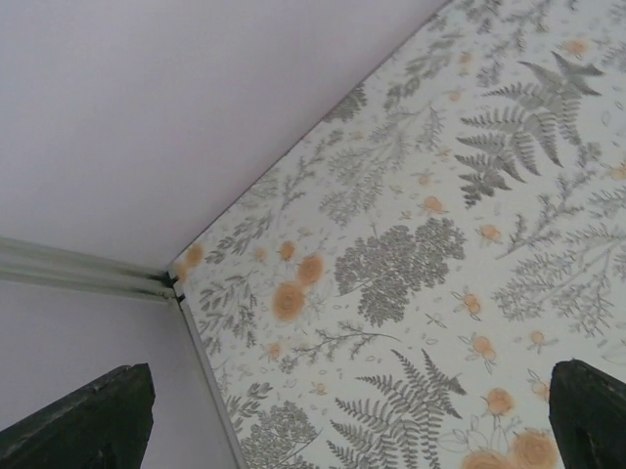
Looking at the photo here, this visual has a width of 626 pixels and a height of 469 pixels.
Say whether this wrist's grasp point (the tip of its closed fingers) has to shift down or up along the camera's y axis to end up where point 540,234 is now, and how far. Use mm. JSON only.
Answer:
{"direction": "up", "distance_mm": 35}

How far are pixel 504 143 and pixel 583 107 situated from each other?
6.7 cm

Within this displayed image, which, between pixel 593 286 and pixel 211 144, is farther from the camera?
pixel 211 144

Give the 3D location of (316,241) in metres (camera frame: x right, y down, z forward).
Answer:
(0.004, 0.008, 0.445)

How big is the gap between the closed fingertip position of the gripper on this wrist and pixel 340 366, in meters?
0.313

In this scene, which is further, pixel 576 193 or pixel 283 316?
pixel 283 316

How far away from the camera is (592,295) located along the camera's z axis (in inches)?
11.79

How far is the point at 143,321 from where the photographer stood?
20.51 inches

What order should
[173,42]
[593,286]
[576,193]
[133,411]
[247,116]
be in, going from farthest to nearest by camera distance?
[247,116] > [173,42] > [576,193] > [593,286] > [133,411]

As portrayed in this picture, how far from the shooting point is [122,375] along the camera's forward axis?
0.290ft

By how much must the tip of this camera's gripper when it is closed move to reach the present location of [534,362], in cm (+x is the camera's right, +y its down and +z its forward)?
(16.0, 6.3, 21.4)

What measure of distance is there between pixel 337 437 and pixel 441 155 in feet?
0.905

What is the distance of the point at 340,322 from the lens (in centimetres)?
40.6

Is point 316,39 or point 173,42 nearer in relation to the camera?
point 173,42

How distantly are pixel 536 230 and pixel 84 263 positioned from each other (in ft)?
1.559

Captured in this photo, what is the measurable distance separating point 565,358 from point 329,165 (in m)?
0.287

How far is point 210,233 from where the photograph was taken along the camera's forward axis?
1.751ft

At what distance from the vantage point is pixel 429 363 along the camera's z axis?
1.151ft

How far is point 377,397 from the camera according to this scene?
369 mm

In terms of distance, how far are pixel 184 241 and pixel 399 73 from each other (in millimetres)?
336

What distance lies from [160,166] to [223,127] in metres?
0.078

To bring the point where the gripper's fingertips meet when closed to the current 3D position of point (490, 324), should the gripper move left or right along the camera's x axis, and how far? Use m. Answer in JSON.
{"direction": "right", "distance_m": 0.135}

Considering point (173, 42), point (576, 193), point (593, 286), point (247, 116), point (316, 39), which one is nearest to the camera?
point (593, 286)

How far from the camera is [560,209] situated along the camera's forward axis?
1.066ft

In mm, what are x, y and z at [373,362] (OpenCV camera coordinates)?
(55, 116, 378)

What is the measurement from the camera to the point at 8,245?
43.9cm

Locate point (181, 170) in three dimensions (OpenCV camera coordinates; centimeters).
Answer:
(-14.3, -7.0, 47.1)
